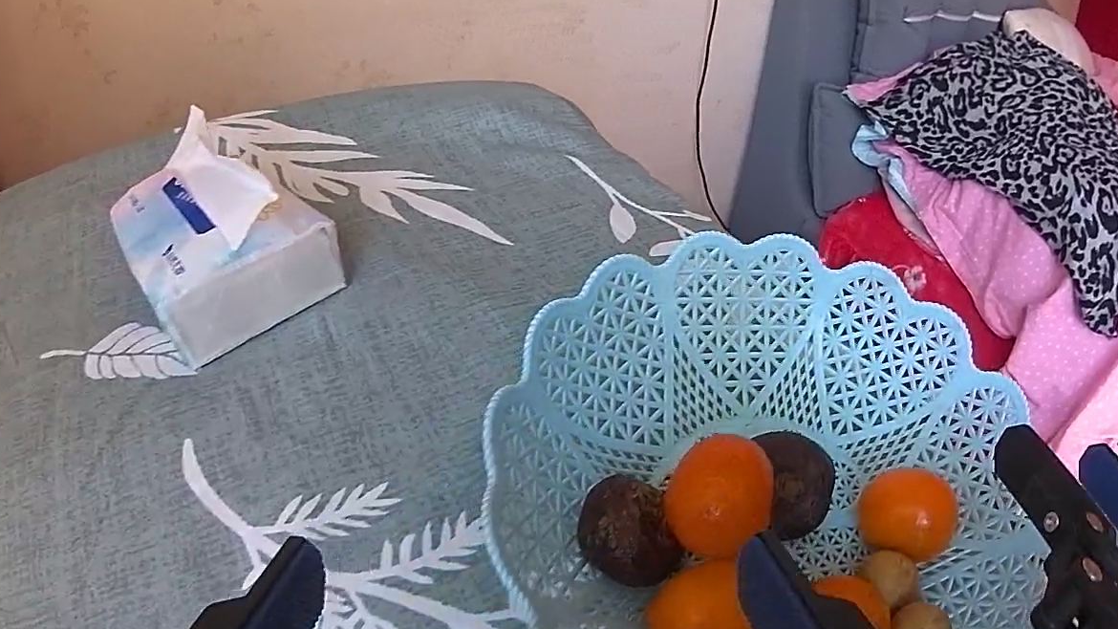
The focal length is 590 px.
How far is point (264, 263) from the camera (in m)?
0.244
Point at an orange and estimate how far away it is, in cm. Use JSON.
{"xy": [719, 493], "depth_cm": 16.6}
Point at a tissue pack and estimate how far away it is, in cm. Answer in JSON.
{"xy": [225, 251], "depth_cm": 23.3}
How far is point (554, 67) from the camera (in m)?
1.085
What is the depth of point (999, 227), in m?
0.865
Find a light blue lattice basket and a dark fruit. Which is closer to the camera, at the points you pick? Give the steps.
Light blue lattice basket: pixel (740, 338), depth ≈ 24.4 cm
Dark fruit: pixel (629, 541), depth ≈ 17.8 cm
Compare the depths: 17.8 < 24.4
Answer: dark fruit
